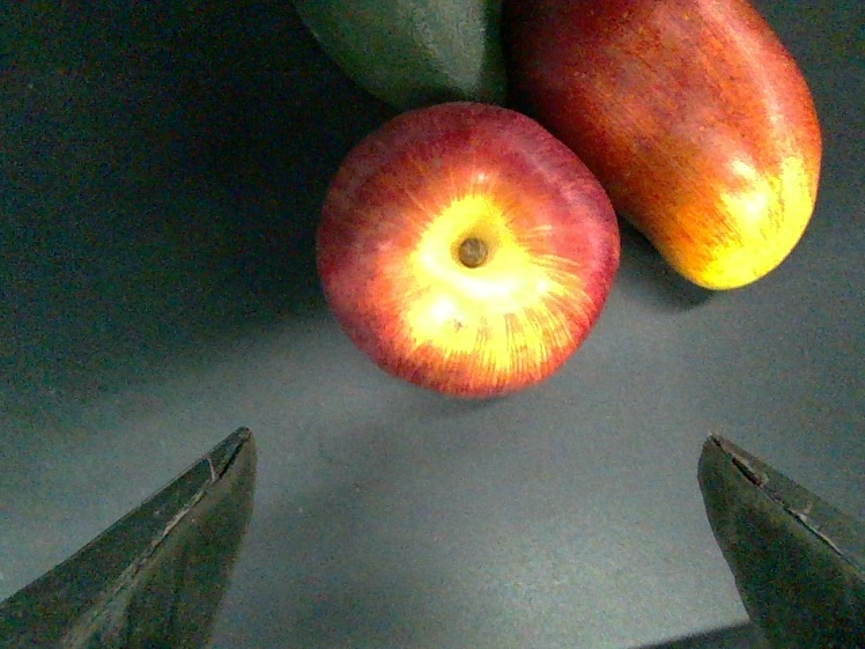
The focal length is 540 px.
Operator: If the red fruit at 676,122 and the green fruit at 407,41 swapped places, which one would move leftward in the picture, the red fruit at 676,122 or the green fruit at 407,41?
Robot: the red fruit
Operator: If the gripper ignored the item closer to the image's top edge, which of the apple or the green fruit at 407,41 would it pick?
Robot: the apple
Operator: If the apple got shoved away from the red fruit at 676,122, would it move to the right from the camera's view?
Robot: no
